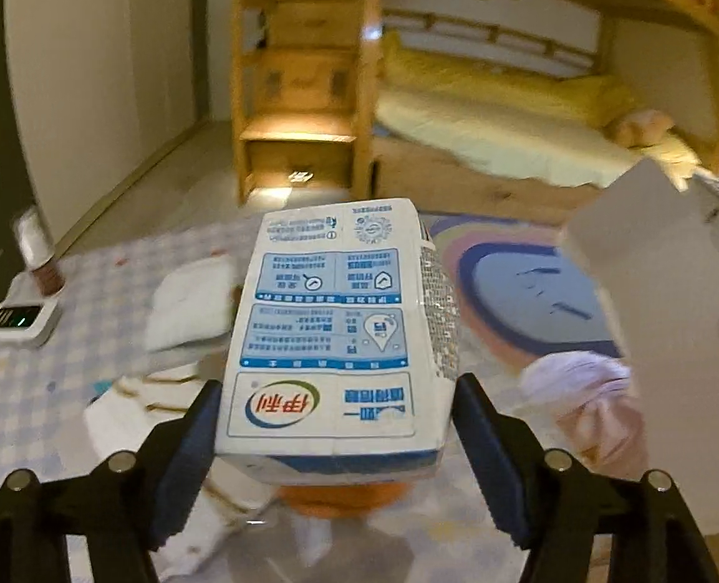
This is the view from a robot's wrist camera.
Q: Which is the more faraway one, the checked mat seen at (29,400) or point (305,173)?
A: The farther one is point (305,173).
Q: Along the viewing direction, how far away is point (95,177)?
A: I'd estimate 4.0 feet.
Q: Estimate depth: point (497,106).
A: I'd say 5.6 feet.
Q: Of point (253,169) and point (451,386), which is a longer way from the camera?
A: Point (253,169) sits farther back.
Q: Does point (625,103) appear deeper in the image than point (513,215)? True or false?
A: True.
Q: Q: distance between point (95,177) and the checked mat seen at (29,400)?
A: Estimated: 4.5 feet.
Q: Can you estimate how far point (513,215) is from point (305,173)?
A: I get 2.7 feet.
